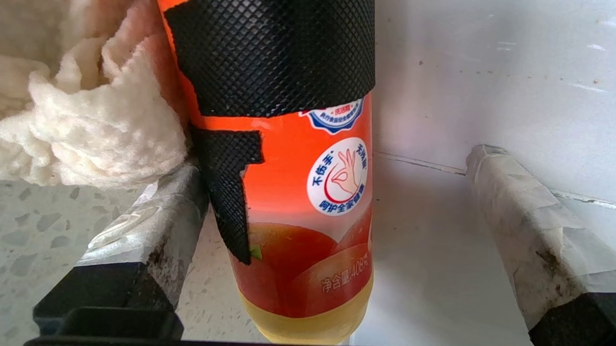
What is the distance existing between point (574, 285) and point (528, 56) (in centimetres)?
6.8

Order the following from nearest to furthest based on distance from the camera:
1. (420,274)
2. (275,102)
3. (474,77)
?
(275,102), (474,77), (420,274)

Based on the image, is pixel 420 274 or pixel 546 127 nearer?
pixel 546 127

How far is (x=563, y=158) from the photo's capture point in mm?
109

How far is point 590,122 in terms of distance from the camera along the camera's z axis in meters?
0.100

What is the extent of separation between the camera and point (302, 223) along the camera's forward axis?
100mm

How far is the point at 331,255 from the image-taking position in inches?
4.24

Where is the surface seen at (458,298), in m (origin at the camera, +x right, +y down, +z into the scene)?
(0.072, 0.060, 0.158)

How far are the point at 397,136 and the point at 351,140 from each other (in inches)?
1.91

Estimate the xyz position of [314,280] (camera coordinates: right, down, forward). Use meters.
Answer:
(0.002, 0.035, 0.110)

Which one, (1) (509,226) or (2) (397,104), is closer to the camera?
(1) (509,226)

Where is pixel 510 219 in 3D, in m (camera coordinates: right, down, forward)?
(0.058, 0.013, 0.095)

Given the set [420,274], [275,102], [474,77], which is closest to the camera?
[275,102]

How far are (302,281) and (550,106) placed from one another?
0.318 feet

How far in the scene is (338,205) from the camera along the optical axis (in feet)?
0.336

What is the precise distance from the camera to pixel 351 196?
10.5cm

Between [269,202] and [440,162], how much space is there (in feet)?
0.250

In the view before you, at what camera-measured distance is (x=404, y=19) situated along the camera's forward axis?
117mm

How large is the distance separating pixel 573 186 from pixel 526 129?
24 mm

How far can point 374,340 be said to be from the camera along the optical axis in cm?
20.6

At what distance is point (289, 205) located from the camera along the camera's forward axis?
0.318 ft

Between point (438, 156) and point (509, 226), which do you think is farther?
point (438, 156)

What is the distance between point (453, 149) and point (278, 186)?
0.244ft
